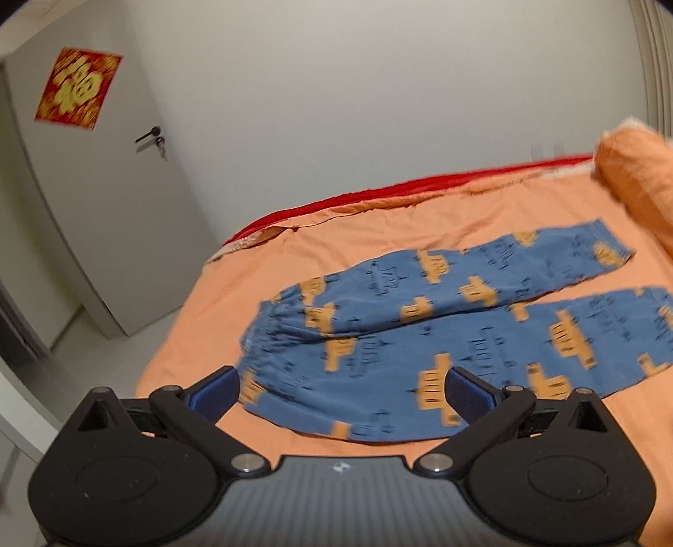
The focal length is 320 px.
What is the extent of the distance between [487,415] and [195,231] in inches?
75.72

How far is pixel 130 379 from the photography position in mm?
1472

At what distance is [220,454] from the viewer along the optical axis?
60mm

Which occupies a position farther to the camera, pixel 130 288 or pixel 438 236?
pixel 130 288

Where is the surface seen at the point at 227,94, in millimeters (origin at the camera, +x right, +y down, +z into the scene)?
(-578, -952, 1435)

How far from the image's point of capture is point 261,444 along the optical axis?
1.064 feet

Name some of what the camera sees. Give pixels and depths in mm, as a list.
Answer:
- orange bed [382, 234]: 650 mm

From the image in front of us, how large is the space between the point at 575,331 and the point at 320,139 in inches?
59.94

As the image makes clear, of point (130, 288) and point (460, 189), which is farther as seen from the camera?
point (130, 288)

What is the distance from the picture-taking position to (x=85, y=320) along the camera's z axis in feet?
7.56

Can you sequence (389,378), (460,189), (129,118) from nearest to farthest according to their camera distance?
(389,378) < (460,189) < (129,118)

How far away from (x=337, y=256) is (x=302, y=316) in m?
0.19

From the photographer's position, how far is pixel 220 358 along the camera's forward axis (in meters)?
0.46

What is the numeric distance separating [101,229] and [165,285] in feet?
1.81

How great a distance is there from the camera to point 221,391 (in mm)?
116

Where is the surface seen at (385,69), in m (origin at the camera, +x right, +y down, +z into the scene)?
(0.239, -1.029, 1.368)

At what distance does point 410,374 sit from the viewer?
0.35 metres

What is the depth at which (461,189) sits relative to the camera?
2.337 ft
